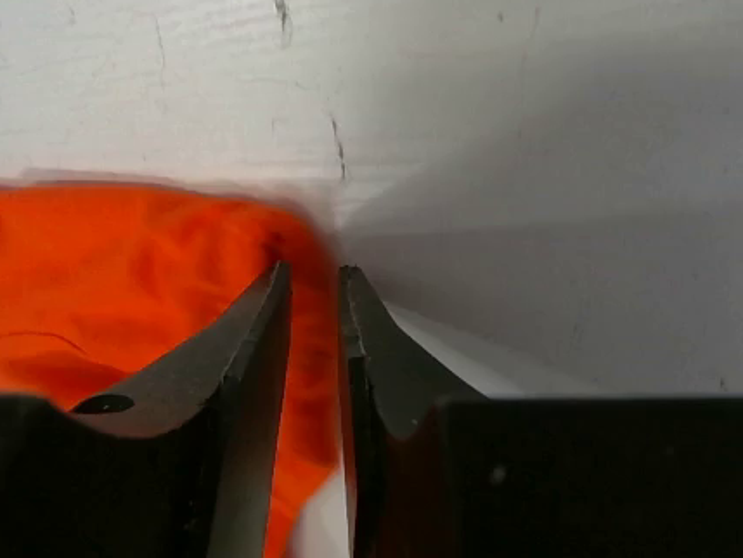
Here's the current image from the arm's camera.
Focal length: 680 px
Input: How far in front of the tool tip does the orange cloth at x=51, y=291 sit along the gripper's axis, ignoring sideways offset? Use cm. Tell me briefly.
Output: Around 3.8 centimeters forward.
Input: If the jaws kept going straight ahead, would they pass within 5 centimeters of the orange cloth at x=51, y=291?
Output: no
